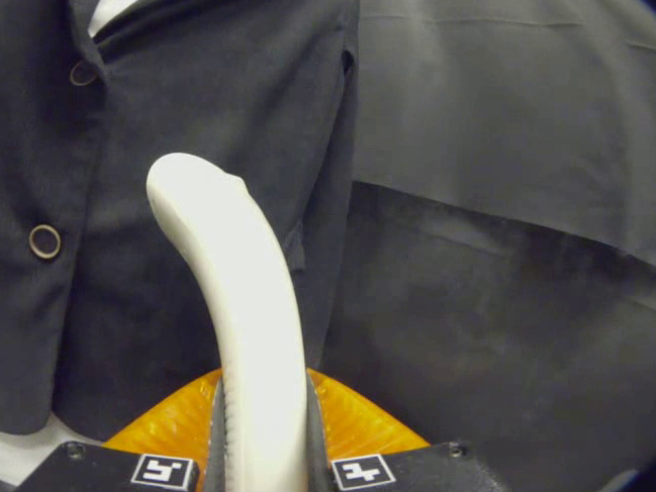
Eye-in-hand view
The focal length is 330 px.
A string stretched from the dark jacket seen at (101, 179) to the garment steamer seen at (243, 310) would measure 12 centimetres.
Depth comparison of the garment steamer seen at (243, 310) and the buttons seen at (44, 241): the farther is the buttons.
Of the two, the point at (397, 149) and the dark jacket seen at (101, 179), the one nearest the camera is the dark jacket seen at (101, 179).
Measured from the camera, the point at (56, 63) is 10 centimetres away.
The distance from the point at (121, 72) to the buttons seen at (44, 241) is 12 centimetres.
The point at (471, 193) sits 36 centimetres from the camera.
